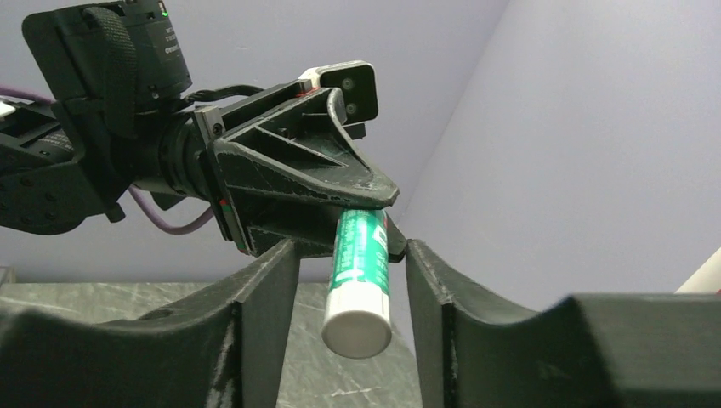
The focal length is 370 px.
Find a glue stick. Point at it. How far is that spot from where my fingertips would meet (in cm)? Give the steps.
Where the fingertips would meet: at (352, 248), depth ≈ 14.9 cm
Glue stick: at (356, 325), depth ≈ 9.9 cm
Forward = object depth − fingertip depth = 9.9 − 14.9 = -5.0 cm
Right of the fingertips ≈ 0.3 cm
Down from the fingertips ≈ 1.4 cm
Straight-line distance = √(forward² + right² + down²) = √((-5.0)² + 0.3² + 1.4²) = 5.2 cm
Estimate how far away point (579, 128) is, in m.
0.577
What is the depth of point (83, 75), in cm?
19.9
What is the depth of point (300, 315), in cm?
76.8
